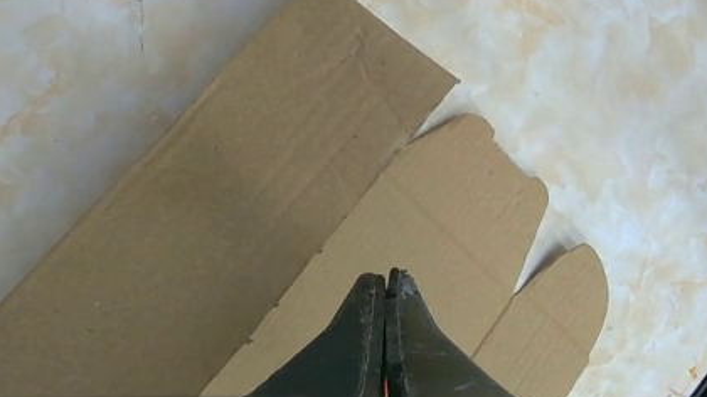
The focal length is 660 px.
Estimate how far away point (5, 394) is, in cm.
14.7
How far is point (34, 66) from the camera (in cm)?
23.3
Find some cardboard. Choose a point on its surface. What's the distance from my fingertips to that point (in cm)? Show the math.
Where the fingertips would meet: pixel (386, 291), depth ≈ 14.9 cm
Cardboard: pixel (174, 268), depth ≈ 15.9 cm
Forward = object depth − fingertip depth = 15.9 − 14.9 = 1.0 cm
Right of the fingertips ≈ -5.1 cm
Down from the fingertips ≈ -0.4 cm
Straight-line distance = √(forward² + right² + down²) = √(1.0² + (-5.1)² + (-0.4)²) = 5.2 cm
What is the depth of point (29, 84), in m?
0.232
